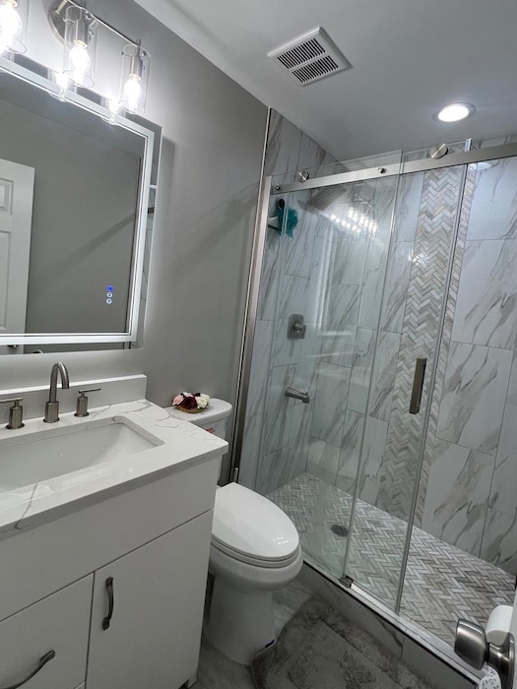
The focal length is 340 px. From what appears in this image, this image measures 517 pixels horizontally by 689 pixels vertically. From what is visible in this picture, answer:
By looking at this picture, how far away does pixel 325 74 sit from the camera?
1467mm

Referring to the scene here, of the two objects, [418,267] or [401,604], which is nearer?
[401,604]

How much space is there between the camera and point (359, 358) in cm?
186

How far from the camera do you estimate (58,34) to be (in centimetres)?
100

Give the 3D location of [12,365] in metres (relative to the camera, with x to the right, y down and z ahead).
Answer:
(-0.81, 0.07, 1.08)

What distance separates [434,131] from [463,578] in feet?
8.03

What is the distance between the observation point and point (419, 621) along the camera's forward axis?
65.4 inches

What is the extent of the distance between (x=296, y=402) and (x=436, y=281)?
1101 millimetres

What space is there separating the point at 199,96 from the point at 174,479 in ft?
5.11

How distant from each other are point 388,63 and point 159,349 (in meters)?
1.57

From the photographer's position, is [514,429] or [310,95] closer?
[310,95]

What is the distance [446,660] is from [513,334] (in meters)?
1.52

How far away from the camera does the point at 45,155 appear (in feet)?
3.50

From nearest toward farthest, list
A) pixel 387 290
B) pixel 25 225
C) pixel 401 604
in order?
pixel 25 225 < pixel 401 604 < pixel 387 290

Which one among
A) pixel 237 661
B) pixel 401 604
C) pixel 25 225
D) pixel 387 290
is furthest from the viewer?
pixel 387 290

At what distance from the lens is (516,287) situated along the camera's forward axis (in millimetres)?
1944

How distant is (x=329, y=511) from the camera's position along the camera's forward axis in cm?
200

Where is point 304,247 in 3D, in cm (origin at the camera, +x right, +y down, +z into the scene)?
(27, -58, 202)

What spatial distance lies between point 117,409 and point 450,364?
1.90 metres

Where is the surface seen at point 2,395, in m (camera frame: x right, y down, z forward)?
(-0.80, 0.15, 1.04)

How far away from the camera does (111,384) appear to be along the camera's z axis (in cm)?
133

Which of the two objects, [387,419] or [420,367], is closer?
[420,367]

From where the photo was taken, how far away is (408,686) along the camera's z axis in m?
1.42
